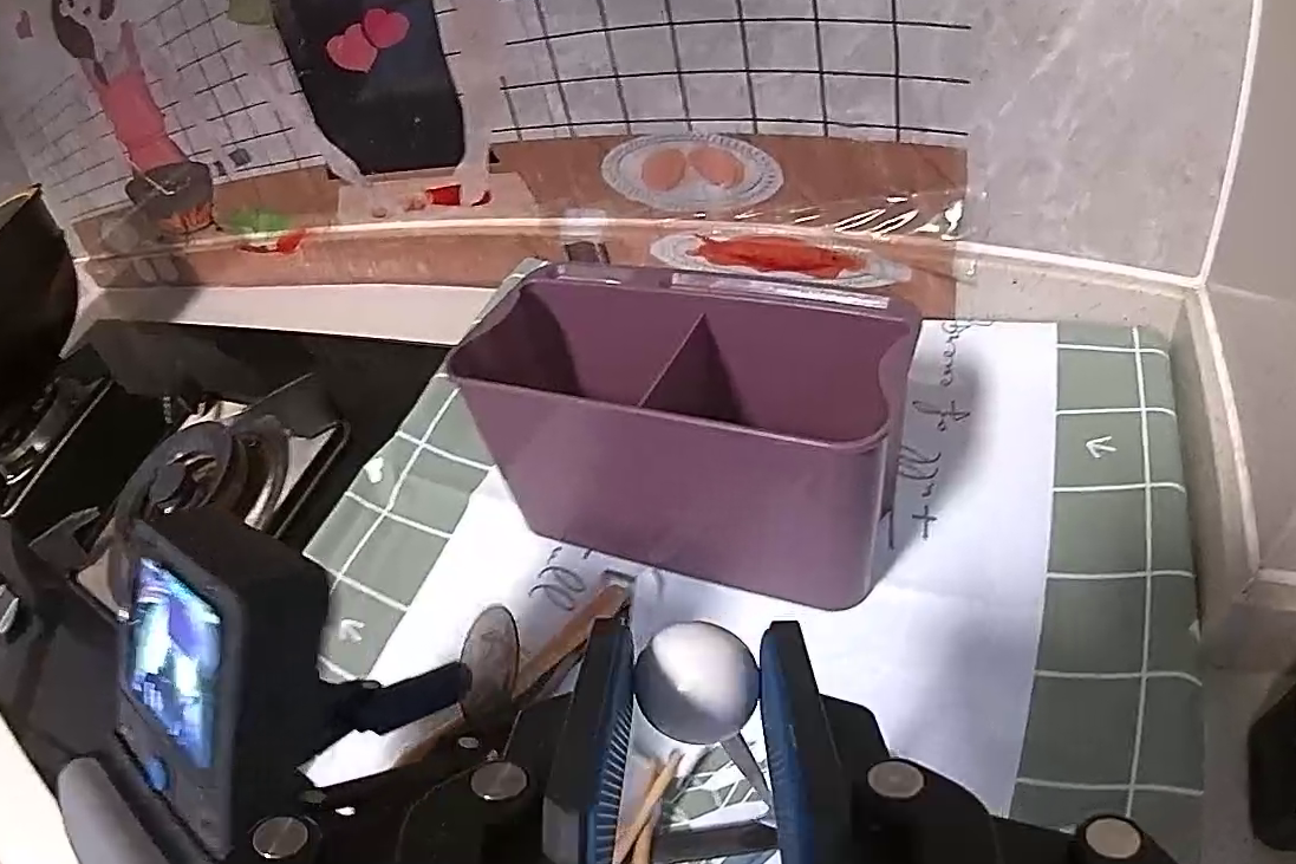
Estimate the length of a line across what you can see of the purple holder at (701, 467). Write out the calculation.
Physical size: about 13.7 cm
Opposite edges: (653, 567), (694, 273)
Apparent size = sqrt((694 - 653)^2 + (567 - 273)^2) = 297 px
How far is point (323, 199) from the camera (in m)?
0.55
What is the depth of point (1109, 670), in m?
0.26
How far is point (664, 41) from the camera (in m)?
0.36
